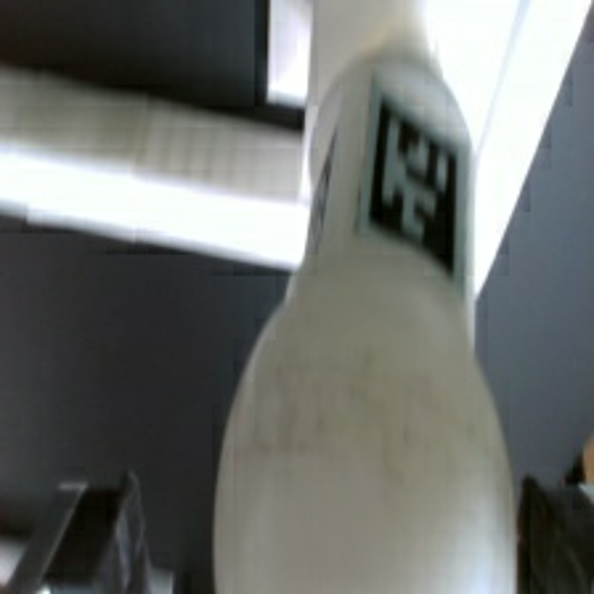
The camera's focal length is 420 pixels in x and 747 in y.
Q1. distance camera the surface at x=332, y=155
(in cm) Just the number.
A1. 9.2

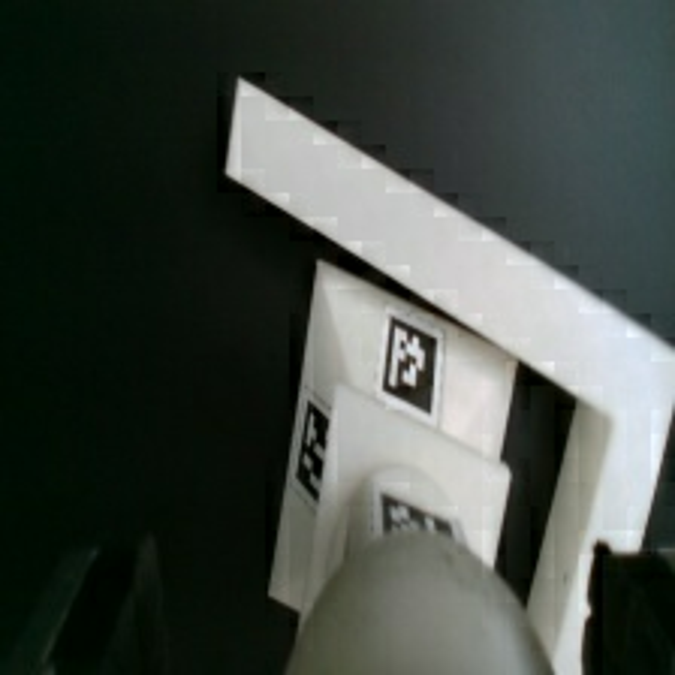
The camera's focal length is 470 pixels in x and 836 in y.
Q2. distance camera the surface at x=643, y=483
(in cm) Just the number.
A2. 17.9

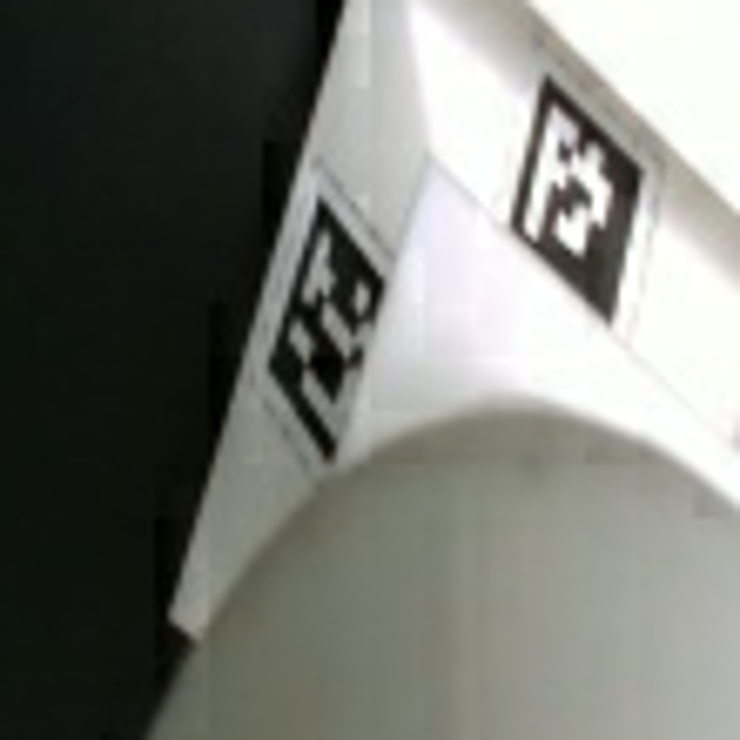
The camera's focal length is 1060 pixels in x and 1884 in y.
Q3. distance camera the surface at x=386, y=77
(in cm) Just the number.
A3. 17.6

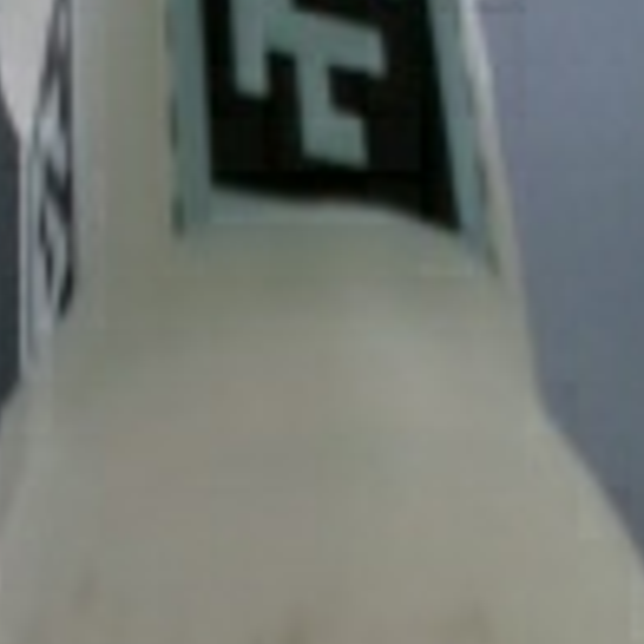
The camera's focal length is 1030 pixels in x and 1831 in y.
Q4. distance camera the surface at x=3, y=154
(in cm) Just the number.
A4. 25.8

